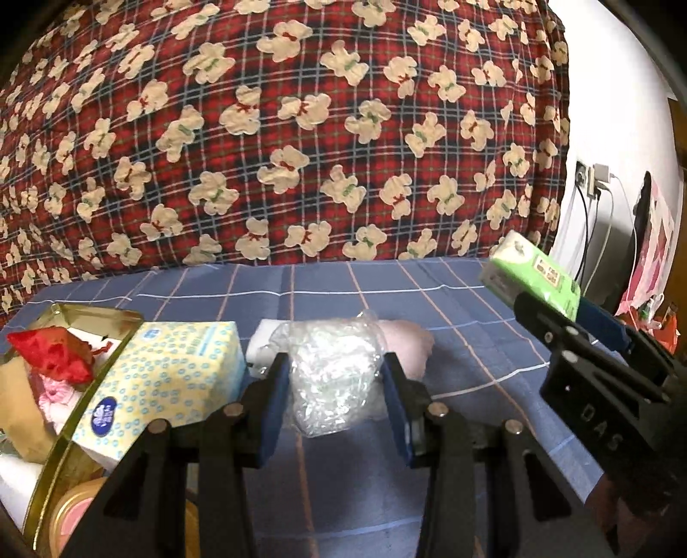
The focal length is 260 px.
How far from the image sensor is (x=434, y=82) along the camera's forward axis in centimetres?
30.8

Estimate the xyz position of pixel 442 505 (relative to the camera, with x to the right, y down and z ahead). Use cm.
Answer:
(2.3, 4.6, 4.0)

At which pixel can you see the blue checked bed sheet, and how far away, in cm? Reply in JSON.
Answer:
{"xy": [472, 326], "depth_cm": 28.4}

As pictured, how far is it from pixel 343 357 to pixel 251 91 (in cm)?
36.2

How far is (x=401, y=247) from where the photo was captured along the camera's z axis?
457mm

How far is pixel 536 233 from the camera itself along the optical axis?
456 mm

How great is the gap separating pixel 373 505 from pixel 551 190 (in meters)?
0.634

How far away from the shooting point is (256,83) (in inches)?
10.35

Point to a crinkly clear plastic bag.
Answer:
[332, 373]

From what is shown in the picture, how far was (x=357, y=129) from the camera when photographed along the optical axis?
33.4cm

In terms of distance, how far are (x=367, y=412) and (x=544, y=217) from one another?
59.7cm

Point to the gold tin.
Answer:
(69, 424)

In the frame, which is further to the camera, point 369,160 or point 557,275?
point 369,160

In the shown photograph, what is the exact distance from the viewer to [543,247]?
467mm

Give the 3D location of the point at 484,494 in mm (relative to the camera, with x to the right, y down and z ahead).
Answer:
(98, 133, 114)

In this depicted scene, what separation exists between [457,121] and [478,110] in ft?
0.189

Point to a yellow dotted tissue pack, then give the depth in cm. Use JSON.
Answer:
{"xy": [171, 378], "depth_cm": 13.1}

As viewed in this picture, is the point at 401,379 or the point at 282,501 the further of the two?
the point at 282,501

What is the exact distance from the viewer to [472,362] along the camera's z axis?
23.0 cm

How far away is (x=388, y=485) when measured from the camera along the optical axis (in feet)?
0.429

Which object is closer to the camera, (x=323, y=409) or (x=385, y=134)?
(x=323, y=409)
